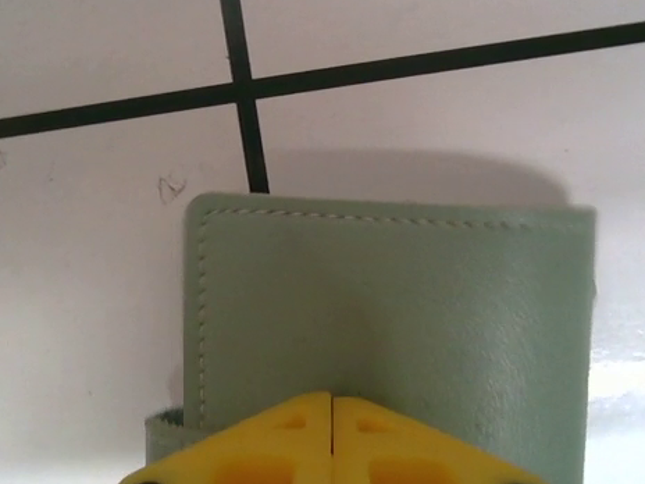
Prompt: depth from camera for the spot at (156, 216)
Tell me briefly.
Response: 11.1cm from the camera.

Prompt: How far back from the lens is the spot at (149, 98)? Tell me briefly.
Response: 10.7cm or so.

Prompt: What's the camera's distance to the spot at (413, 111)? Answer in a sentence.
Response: It's roughly 10.6cm from the lens.

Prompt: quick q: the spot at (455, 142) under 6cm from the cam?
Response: no

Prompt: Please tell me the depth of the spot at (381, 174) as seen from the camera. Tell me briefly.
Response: About 10.8cm.

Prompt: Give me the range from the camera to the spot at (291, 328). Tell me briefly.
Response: Somewhere near 10.1cm.

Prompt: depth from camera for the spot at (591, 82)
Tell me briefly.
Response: Around 10.4cm.

